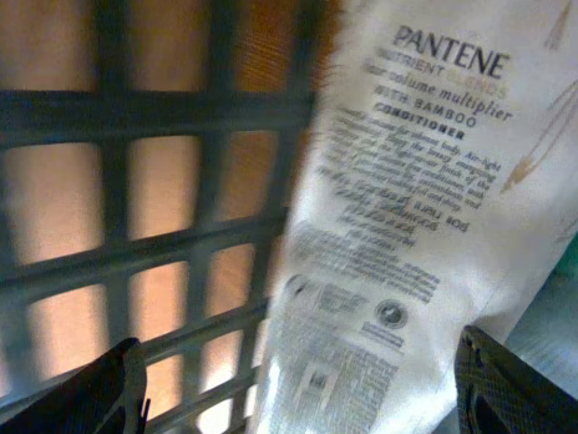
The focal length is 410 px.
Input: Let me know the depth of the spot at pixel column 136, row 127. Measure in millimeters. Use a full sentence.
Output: From the lens, the spot at pixel column 136, row 127 is about 91 mm away.
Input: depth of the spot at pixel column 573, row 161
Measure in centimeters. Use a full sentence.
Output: From the lens, the spot at pixel column 573, row 161 is about 7.3 cm away.
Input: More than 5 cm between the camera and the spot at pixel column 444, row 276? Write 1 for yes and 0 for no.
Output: 1
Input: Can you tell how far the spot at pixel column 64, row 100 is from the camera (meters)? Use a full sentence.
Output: Seen from the camera, the spot at pixel column 64, row 100 lies at a depth of 0.080 m.
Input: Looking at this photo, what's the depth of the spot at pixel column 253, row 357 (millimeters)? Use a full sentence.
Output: The spot at pixel column 253, row 357 appears at a camera distance of 167 mm.
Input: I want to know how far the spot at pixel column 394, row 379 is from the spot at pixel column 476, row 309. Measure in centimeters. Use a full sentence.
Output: Measured in 3D, the distance from the spot at pixel column 394, row 379 to the spot at pixel column 476, row 309 is 2.9 cm.
